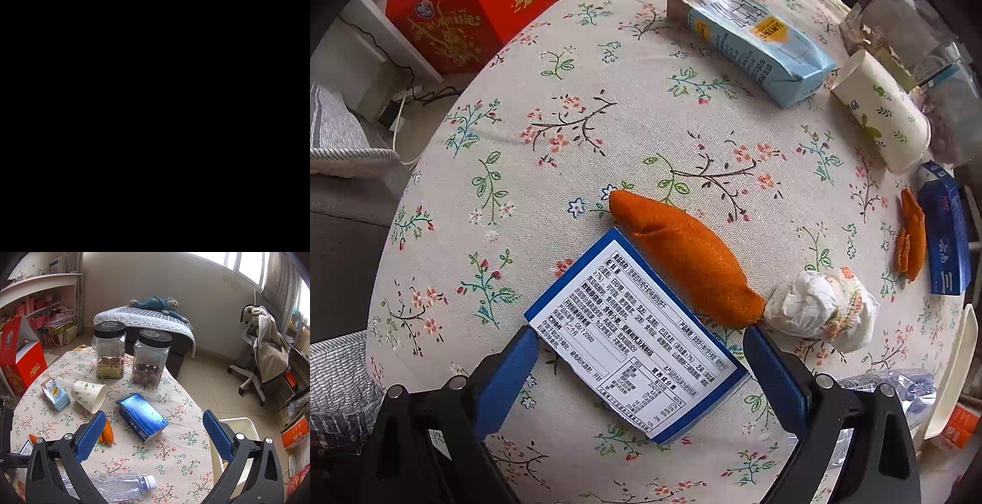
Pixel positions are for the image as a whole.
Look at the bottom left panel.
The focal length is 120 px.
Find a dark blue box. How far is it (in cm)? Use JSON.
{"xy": [142, 415], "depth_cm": 25.1}
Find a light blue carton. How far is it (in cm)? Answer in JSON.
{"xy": [55, 393], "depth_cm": 24.3}
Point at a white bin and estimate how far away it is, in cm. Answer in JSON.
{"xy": [244, 428], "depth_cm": 34.3}
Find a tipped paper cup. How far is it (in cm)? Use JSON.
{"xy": [89, 393], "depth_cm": 25.2}
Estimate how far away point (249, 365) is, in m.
1.096
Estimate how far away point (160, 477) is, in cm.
18.4
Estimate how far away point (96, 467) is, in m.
0.172
